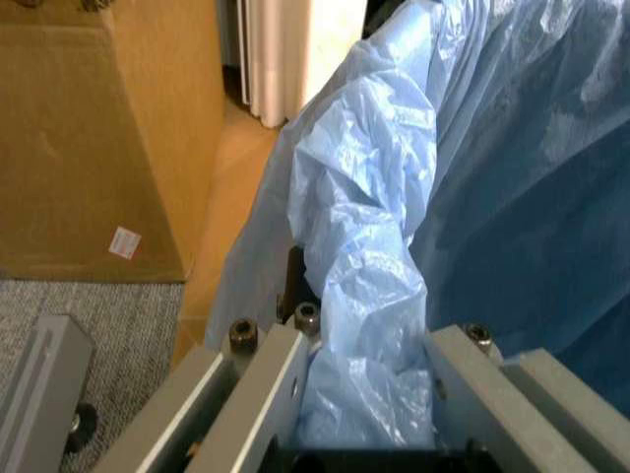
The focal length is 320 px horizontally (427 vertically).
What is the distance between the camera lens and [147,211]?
0.37 m

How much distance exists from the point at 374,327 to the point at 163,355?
1.339 ft

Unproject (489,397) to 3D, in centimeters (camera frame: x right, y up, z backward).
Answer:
(3.9, -2.6, -6.9)

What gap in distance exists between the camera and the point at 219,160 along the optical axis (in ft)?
1.97

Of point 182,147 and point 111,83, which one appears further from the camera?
point 182,147

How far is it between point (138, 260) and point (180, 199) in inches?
3.37

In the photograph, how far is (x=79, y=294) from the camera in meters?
0.45

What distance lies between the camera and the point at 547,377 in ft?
0.24

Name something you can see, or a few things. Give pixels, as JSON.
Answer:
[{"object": "crinkled light-blue bag", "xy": [373, 247]}]

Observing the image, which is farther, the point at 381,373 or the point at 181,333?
the point at 181,333

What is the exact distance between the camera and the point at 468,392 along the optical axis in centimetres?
7.3

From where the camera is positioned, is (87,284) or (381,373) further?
(87,284)

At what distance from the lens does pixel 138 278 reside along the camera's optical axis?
44.7 centimetres

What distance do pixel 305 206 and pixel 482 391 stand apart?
71 mm

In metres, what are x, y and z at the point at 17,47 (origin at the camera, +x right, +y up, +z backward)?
(-0.235, 0.113, -0.252)

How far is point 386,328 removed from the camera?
0.307ft

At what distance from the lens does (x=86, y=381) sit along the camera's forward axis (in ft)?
1.25

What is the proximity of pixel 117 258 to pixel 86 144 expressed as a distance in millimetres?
145
